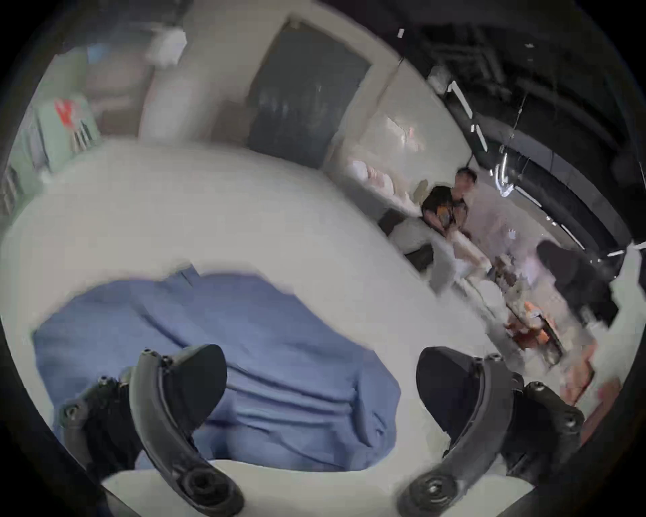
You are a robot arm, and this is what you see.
Estimate depth: the point at <406, 115>. [inches] Roughly is fine. 104 inches.
Estimate depth: the point at <228, 151>. [inches] Roughly is fine. 37 inches.
Estimate depth: the point at <327, 310>. [inches] Roughly is fine. 13 inches.
Estimate depth: the point at <347, 146>. [inches] Roughly is fine. 102 inches.
Estimate depth: the point at <227, 300>. [inches] Roughly is fine. 10 inches.
Estimate depth: the point at <216, 192>. [inches] Roughly is fine. 19 inches.
